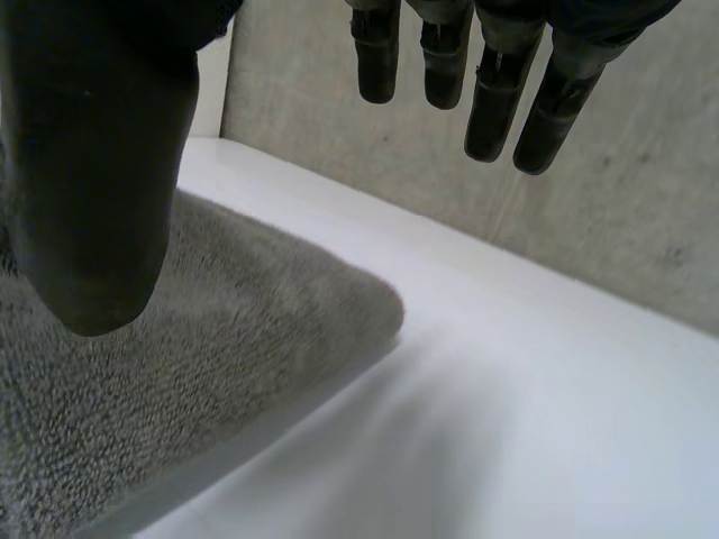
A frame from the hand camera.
Question: the depth at the spot at pixel (x=658, y=258)? Answer in cm. Just the number.
Answer: 52.9

Question: Would you say the spot at pixel (x=420, y=57) sits under 100 cm away from the camera?
Answer: yep

Question: For my depth test, please say which of the spot at pixel (x=421, y=90) and the spot at pixel (x=509, y=513) is the farther object.
Answer: spot at pixel (x=421, y=90)

Question: What's the range from the camera to the spot at pixel (x=278, y=513)? Answer in cm. Just the number.
Answer: 17.0

Question: distance camera the spot at pixel (x=202, y=104)
Answer in cm. Just the number.
Answer: 82.4

